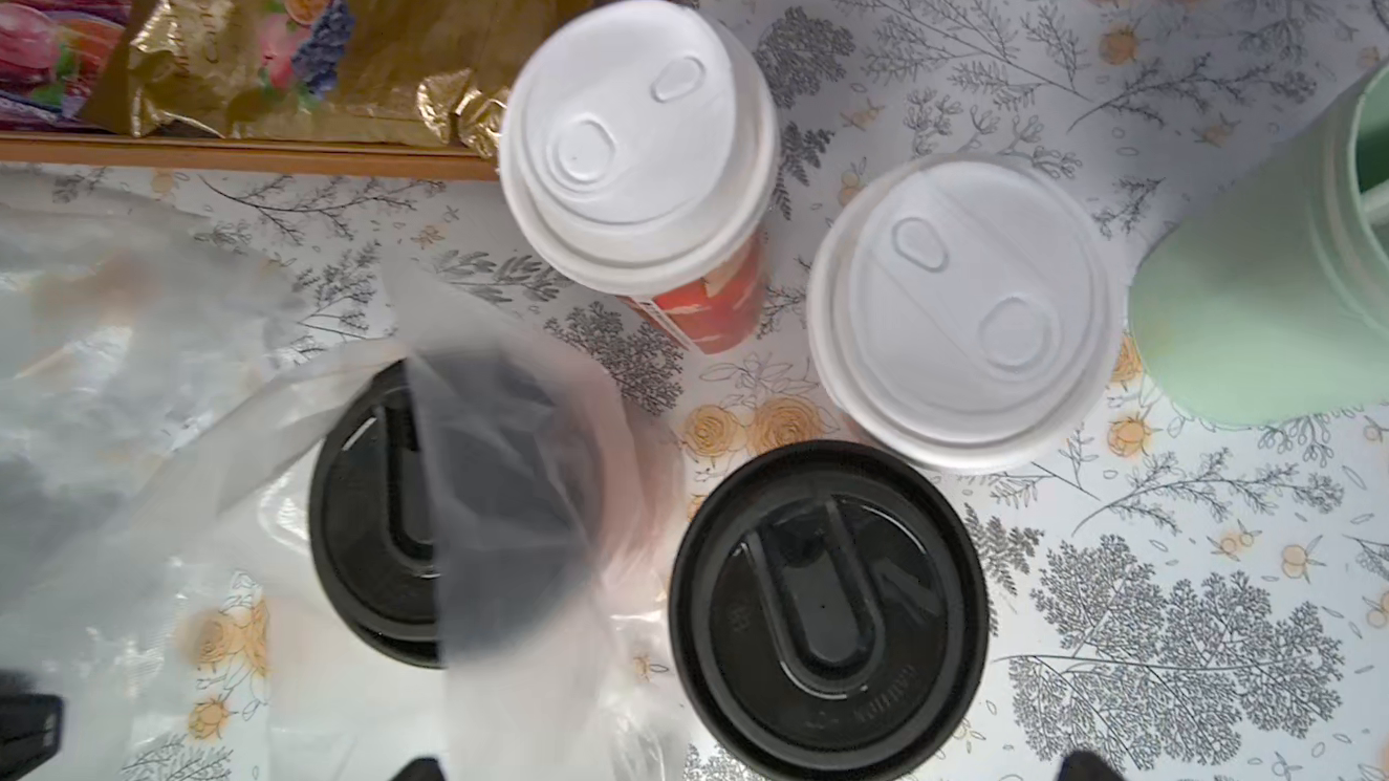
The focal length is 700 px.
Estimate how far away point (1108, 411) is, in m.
0.365
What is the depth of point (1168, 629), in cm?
34.6
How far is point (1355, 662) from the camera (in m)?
0.337
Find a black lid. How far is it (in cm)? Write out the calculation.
Pixel: (828, 582)
Endpoints: (671, 615), (988, 615)
Size in pixels = 988 - 671 = 317 px
Physical size ≈ 8.7 cm
Distance = focal length * physical size / size in pixels = 700 * 8.7 / 317 = 19.2 cm
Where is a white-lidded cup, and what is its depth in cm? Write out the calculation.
Pixel: (968, 280)
Endpoints: (829, 233), (1102, 390)
Size in pixels = sqrt((1102 - 829)^2 + (390 - 233)^2) = 315 px
Physical size ≈ 8.9 cm
Distance = focal length * physical size / size in pixels = 700 * 8.9 / 315 = 19.8 cm
